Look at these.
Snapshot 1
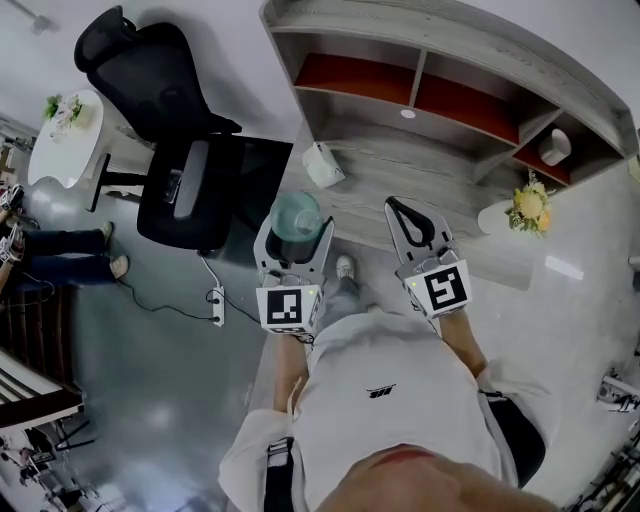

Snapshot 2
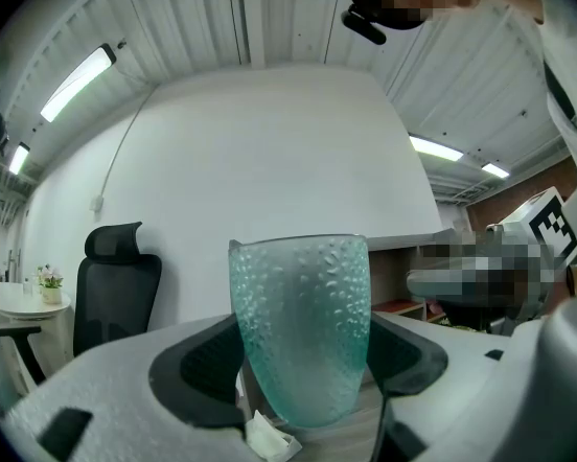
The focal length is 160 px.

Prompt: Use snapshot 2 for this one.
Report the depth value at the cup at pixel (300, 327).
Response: Somewhere near 6.3 centimetres.

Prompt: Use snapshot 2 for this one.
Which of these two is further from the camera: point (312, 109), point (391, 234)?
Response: Looks like point (312, 109).

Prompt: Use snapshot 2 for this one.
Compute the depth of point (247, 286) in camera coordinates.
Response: 7.8 centimetres or so.

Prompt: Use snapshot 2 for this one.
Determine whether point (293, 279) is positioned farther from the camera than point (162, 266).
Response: no

